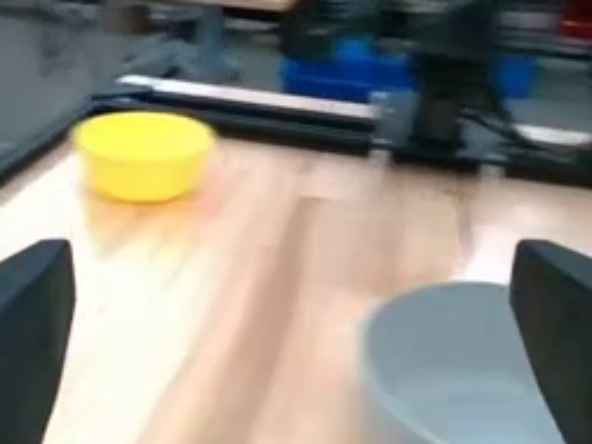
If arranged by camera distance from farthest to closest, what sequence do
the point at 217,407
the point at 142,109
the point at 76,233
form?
the point at 142,109 → the point at 76,233 → the point at 217,407

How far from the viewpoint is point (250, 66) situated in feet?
9.666

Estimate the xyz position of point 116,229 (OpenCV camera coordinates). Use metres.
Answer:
(-0.139, 0.005, 0.578)

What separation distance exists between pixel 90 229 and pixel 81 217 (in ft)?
0.068

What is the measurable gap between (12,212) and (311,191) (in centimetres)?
25.5

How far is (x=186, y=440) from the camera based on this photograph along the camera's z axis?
38.6 centimetres

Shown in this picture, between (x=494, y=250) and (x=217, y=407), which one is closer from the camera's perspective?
(x=217, y=407)

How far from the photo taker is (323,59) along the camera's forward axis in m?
2.406

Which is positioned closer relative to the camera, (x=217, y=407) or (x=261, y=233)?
(x=217, y=407)

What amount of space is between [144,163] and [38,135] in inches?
6.08

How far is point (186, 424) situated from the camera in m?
0.396

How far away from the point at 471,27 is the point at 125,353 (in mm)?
335

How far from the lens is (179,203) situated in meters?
0.633

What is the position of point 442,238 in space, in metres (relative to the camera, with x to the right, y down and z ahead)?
(0.115, 0.012, 0.622)

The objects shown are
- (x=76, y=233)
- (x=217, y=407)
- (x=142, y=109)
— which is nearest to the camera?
(x=217, y=407)

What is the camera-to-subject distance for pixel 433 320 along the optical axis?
1.429 feet

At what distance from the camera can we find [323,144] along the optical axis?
0.781 meters

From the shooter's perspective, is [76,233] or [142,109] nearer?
[76,233]

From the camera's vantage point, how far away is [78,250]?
1.778 feet

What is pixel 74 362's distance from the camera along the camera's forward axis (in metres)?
0.429

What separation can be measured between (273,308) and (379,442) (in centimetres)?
15.6

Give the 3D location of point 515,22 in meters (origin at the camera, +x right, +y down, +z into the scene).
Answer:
(0.173, -0.159, 0.607)

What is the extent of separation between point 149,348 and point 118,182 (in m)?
0.208
